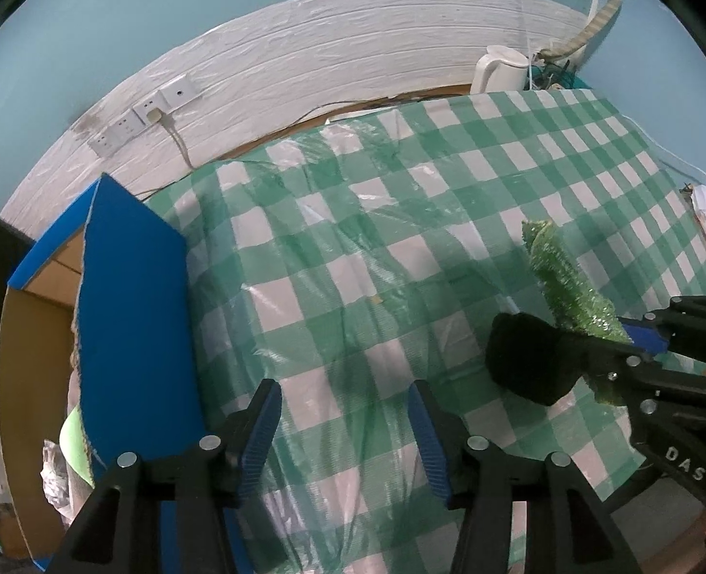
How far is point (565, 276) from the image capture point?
0.106m

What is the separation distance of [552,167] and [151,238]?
0.384 metres

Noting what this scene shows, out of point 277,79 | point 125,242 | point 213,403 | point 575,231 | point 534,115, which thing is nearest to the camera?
point 125,242

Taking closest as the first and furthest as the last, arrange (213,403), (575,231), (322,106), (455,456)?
(455,456), (213,403), (575,231), (322,106)

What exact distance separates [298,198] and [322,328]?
0.366 ft

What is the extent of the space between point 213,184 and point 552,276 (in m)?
0.271

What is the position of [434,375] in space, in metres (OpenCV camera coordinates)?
(0.056, 0.059, 0.188)

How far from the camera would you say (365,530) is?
14.1 cm

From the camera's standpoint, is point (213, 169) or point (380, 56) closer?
point (213, 169)

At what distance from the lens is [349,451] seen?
0.164m

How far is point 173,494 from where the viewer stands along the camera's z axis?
56 millimetres

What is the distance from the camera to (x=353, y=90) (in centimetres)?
71.1

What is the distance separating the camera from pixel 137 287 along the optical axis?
0.157m

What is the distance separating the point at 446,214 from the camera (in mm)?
233

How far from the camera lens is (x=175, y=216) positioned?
25.3cm

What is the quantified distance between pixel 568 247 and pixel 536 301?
0.241ft

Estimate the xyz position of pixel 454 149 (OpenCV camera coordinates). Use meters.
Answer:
(0.098, -0.133, 0.253)

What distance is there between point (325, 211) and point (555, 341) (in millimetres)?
189

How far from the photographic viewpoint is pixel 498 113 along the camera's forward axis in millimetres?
260

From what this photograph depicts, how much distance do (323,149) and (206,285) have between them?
0.158 metres

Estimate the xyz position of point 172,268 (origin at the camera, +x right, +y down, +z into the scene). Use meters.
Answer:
(-0.147, -0.018, 0.209)

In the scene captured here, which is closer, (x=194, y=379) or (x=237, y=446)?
(x=237, y=446)

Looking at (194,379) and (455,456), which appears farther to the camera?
(194,379)
